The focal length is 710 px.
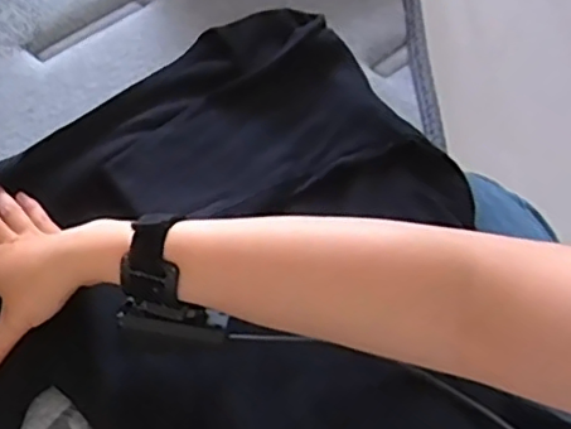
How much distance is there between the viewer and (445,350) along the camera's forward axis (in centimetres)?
35.9

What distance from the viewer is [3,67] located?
1.961ft

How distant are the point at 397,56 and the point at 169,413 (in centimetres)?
39.8

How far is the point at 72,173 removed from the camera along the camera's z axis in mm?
535

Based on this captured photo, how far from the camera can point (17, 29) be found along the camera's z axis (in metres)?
0.623

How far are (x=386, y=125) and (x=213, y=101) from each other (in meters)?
0.142

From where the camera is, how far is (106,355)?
448 millimetres

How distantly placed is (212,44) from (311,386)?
31.6cm

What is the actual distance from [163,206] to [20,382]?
6.57 inches

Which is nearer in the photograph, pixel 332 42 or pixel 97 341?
pixel 97 341

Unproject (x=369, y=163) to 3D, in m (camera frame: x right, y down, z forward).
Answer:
(0.063, -0.040, 0.571)

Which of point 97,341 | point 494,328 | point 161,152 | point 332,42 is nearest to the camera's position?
point 494,328

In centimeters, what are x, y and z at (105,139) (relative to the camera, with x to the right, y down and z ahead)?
(-14.6, -6.1, 55.7)

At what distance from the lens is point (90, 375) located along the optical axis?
0.445m

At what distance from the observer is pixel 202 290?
40.1 cm

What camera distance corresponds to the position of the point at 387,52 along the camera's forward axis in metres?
0.679

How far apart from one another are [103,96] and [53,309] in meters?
0.223

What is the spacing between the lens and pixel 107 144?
0.556 metres

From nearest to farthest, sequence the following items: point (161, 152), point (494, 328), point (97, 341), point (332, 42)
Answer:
point (494, 328) < point (97, 341) < point (161, 152) < point (332, 42)

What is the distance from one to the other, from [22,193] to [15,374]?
0.148 meters

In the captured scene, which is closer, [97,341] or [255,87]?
[97,341]

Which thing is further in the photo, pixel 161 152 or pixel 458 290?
pixel 161 152

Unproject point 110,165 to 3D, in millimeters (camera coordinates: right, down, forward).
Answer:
(-138, -38, 543)
